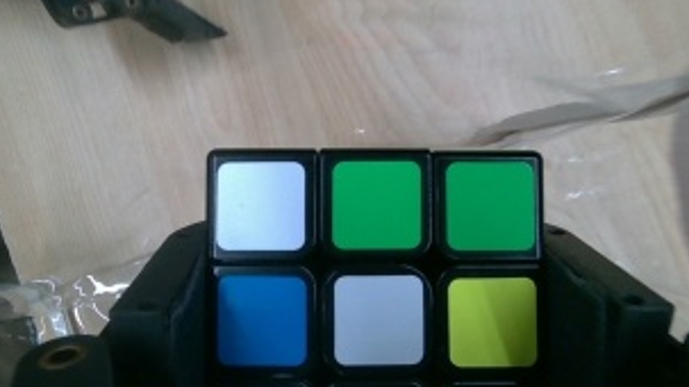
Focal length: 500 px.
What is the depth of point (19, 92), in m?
0.257
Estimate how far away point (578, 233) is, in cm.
27.2
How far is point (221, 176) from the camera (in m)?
0.080
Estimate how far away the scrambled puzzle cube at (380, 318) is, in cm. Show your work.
Real size ~ 5.3 cm
Edges: (208, 318), (542, 318)
Size in the image = 542 - 208 = 334 px
Depth = focal length * real size / size in the image = 500 * 5.3 / 334 = 7.9 cm
